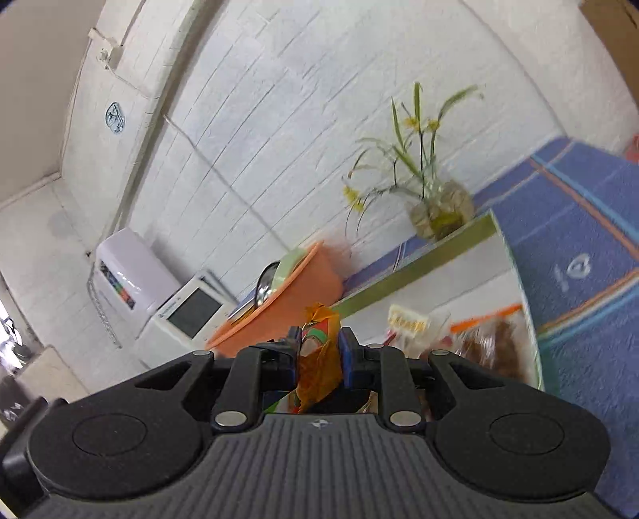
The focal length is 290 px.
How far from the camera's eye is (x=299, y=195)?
645mm

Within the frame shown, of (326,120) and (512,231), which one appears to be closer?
(512,231)

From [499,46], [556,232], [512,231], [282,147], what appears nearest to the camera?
[556,232]

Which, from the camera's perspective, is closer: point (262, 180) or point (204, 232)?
point (262, 180)

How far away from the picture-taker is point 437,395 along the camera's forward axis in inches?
2.87

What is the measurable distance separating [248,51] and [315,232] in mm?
442

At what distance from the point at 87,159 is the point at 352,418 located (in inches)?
52.27

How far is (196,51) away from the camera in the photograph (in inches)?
21.17

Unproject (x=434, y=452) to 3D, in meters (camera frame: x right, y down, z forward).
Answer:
(0.020, 0.035, 0.043)

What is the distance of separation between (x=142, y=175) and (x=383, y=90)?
749mm

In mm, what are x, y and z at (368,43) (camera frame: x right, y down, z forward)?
(87, -393, 432)

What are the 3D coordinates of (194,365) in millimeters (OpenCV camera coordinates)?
(-38, 31, 79)

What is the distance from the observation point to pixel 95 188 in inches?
36.51

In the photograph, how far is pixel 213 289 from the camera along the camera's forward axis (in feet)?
2.879

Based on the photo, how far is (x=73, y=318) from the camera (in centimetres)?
86.7

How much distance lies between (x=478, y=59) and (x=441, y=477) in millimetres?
572

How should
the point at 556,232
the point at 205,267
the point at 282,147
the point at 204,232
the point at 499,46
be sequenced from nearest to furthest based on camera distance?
1. the point at 556,232
2. the point at 499,46
3. the point at 282,147
4. the point at 204,232
5. the point at 205,267

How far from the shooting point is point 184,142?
681mm

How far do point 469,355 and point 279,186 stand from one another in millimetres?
566

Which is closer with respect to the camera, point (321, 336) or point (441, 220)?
point (321, 336)

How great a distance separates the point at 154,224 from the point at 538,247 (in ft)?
3.323

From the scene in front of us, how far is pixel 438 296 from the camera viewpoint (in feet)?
1.012

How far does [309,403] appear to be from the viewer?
0.126 metres
